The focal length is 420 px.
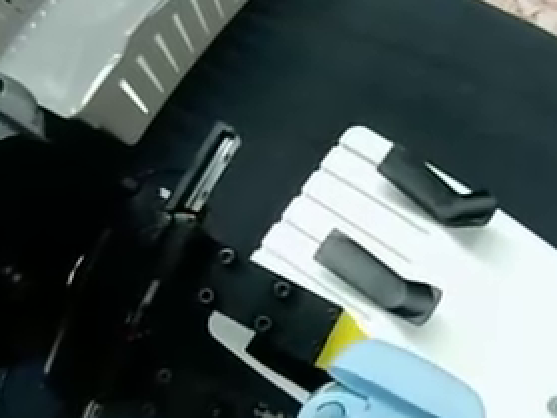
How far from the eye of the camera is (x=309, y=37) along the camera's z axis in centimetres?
31.5

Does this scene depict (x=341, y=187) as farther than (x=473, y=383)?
Yes

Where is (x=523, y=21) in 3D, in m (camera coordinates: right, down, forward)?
(0.192, -0.165, 0.282)

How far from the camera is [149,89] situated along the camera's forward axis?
0.298m

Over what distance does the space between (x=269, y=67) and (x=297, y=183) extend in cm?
10.2

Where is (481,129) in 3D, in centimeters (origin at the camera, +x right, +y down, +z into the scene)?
(13.4, -5.8, 25.8)

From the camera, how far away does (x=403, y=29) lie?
0.982 ft

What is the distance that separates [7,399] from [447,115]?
0.408m

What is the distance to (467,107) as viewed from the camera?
0.871 ft

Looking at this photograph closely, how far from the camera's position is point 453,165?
0.254m

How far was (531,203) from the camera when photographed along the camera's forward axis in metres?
0.234

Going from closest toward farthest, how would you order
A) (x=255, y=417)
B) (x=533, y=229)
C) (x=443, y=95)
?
(x=255, y=417) → (x=533, y=229) → (x=443, y=95)

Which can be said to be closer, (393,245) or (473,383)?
(473,383)

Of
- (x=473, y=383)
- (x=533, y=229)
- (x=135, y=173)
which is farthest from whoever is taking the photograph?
(x=135, y=173)

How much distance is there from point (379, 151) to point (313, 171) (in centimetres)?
4.5

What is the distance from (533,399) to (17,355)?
0.246 m

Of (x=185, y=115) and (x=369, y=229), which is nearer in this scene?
(x=369, y=229)

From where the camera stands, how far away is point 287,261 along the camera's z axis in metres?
0.248

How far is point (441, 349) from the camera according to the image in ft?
0.691

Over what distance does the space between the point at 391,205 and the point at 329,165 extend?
4.7 centimetres

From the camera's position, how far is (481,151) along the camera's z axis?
9.94 inches

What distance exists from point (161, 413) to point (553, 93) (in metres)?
0.314

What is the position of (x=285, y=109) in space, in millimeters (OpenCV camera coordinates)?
(4, -71, 295)
